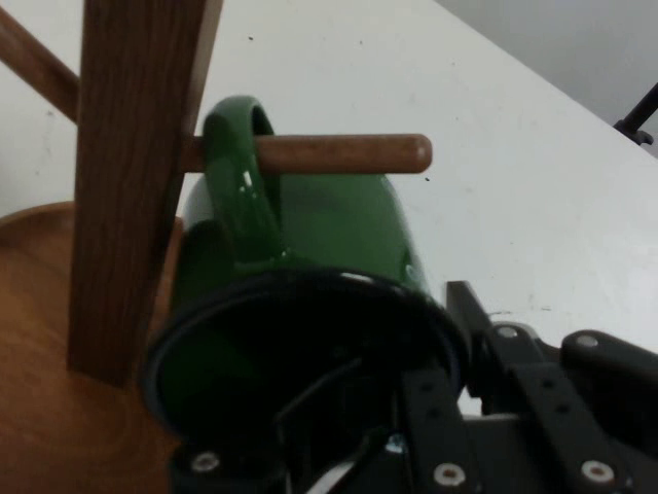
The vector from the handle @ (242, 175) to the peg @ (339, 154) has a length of 0.9 inches.
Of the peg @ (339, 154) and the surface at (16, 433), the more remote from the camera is the surface at (16, 433).
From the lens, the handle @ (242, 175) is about 5.6 inches away.
